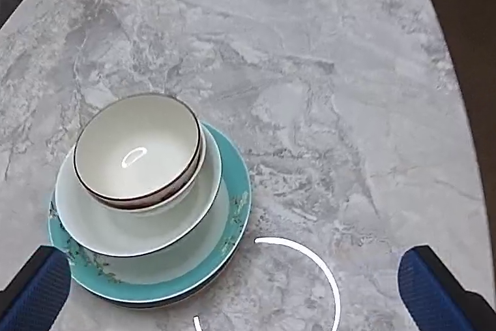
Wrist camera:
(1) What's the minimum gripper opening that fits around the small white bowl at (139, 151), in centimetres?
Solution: 11.6 centimetres
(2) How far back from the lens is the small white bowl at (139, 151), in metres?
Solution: 0.348 metres
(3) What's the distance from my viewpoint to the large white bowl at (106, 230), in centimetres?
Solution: 32.6 centimetres
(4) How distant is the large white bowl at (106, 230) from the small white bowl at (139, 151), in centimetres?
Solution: 7.6 centimetres
